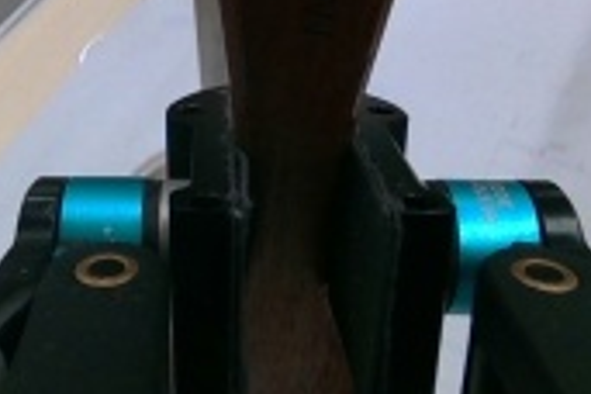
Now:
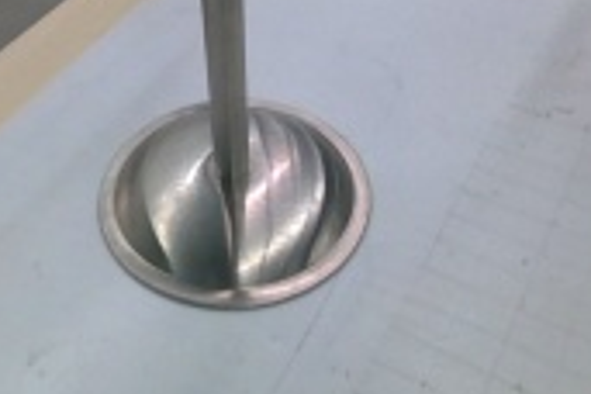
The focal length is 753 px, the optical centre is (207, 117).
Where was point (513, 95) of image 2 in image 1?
[510, 128]
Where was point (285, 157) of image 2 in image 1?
hidden
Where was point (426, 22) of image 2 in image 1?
[425, 39]
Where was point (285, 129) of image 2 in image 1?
hidden
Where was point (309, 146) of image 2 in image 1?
hidden
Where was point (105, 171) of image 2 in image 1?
hidden
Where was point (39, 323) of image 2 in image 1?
out of view
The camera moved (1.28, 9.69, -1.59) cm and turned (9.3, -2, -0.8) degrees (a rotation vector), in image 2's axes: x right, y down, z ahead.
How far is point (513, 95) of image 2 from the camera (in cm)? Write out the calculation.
Same point in image 1: (510, 128)
Lens distortion: small
Without the rotation = (510, 128) rotated by (-9.3, 2, 0.8) degrees = (545, 257)
Parallax in y = 257 - 95 = 162 px
Pixels from centre = 257 - 117 = 140 px
Depth = (focal length × move down - pixels from centre × move ahead) / parallax = (753 × 9.69 - 140 × (-1.59)) / 162 = (7296.57 - (-222.6)) / 162 = 7519.17 / 162 = 46.4 cm
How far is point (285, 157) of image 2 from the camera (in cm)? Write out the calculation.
Same point in image 1: hidden, so can't triangulate
Depth by eye ≈ 42.7 cm
